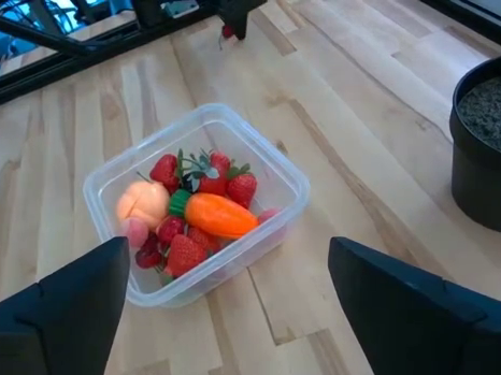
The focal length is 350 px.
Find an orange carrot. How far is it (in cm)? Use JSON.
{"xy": [220, 213], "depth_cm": 31.9}
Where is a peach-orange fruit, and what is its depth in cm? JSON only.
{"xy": [142, 201], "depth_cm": 34.2}
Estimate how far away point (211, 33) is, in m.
0.596
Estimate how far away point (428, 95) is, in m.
0.382
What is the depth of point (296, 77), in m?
0.464
